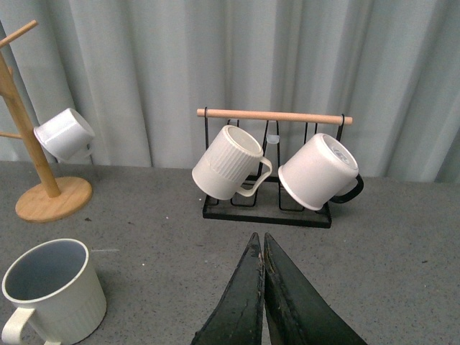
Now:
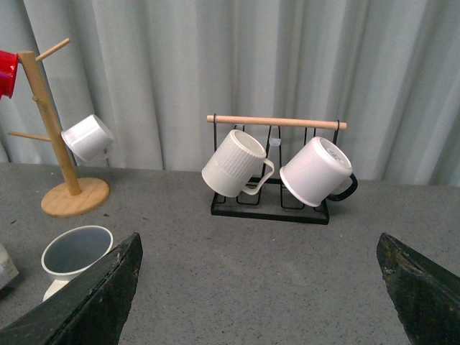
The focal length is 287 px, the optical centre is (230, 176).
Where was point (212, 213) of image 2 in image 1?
[204, 216]
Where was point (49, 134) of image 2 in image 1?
[20, 131]
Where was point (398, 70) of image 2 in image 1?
[408, 58]
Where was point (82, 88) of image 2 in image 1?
[58, 78]
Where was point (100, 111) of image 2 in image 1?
[80, 104]
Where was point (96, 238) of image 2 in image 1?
[69, 253]
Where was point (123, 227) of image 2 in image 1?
[106, 233]
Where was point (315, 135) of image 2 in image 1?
[316, 130]
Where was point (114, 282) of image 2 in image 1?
on the gripper
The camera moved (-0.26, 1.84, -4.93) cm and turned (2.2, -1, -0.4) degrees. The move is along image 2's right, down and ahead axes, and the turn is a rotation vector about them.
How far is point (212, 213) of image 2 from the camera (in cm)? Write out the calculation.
In image 1: (204, 216)
Lens distortion: small
Corrected for the turn = (204, 216) rotated by (-2.2, 1, 0.4) degrees = (209, 227)
Parallax in y = 227 - 213 = 14 px
Pixels from centre = 227 - 176 = 51 px
Depth = (focal length × move down - pixels from centre × move ahead) / parallax = (287 × 1.84 - 51 × (-4.93)) / 14 = (528.08 - (-251.43)) / 14 = 779.51 / 14 = 55.7 cm
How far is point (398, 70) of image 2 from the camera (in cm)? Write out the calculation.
In image 1: (408, 58)
Lens distortion: small
Corrected for the turn = (408, 58) rotated by (-2.2, 1, 0.4) degrees = (413, 71)
Parallax in x = 413 - 398 = 15 px
Pixels from centre = 413 - 230 = 183 px
Depth = (focal length × move right - pixels from centre × move ahead) / parallax = (287 × (-0.26) - 183 × (-4.93)) / 15 = (-74.62 - (-902.19)) / 15 = 827.57 / 15 = 55.2 cm
